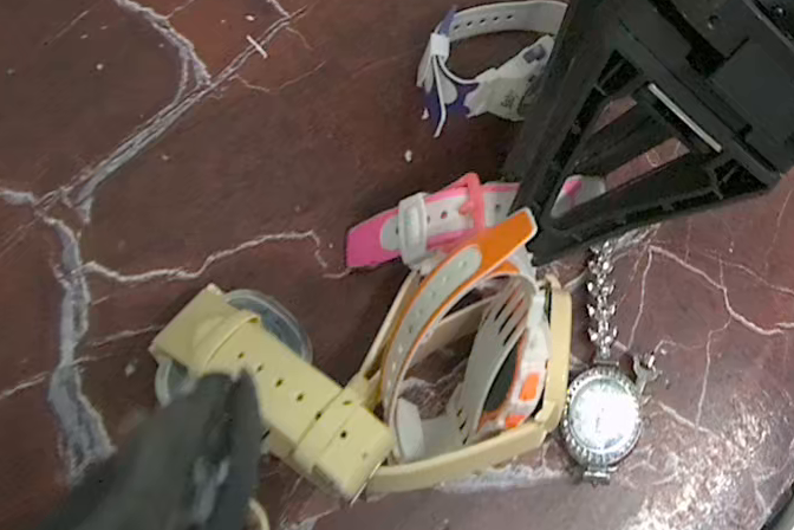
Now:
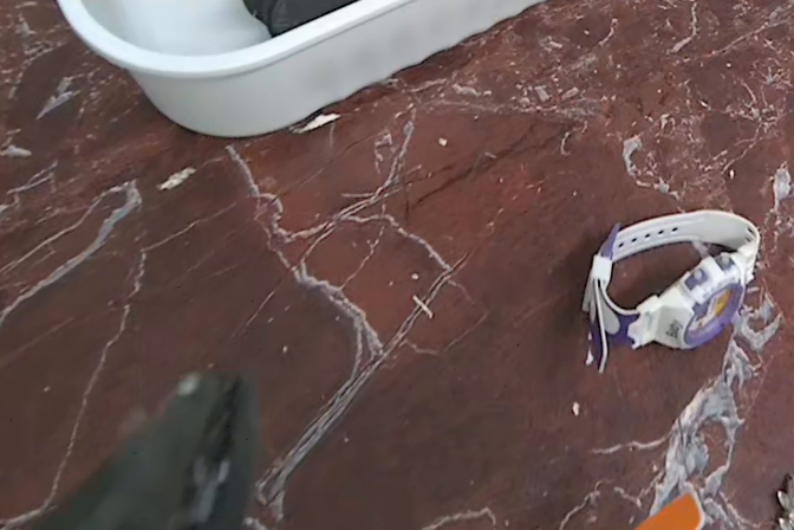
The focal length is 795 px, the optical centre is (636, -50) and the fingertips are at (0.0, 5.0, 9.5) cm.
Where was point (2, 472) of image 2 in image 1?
out of view
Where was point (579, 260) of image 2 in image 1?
[422, 30]
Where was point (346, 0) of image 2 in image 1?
out of view
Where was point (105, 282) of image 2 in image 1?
out of view
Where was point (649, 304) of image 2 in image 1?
[486, 75]
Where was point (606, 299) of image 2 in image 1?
[445, 71]
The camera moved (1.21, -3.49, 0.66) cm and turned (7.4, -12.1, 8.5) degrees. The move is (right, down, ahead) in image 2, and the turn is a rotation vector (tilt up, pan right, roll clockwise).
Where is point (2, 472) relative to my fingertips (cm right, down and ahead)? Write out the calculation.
In image 1: out of view, so can't triangulate
Depth ≈ 22.6 cm
Right of the camera ≈ -18.1 cm
Down from the camera ≈ 13.9 cm
From the fingertips = (right, down, depth) - fingertips = (-18.1, 13.9, 22.6) - (0.0, 5.0, 9.5) = (-18.1, 8.9, 13.1) cm
Between the fingers? no
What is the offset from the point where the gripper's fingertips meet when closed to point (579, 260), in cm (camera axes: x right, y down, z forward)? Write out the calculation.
In image 1: (422, 30)
Lens distortion: small, but non-square pixels can throw off triangulation
Depth ≈ 29.3 cm
Right of the camera ≈ -2.1 cm
Down from the camera ≈ 10.7 cm
From the fingertips = (right, down, depth) - fingertips = (-2.1, 10.7, 29.3) - (0.0, 5.0, 9.5) = (-2.1, 5.7, 19.8) cm
Between the fingers? no
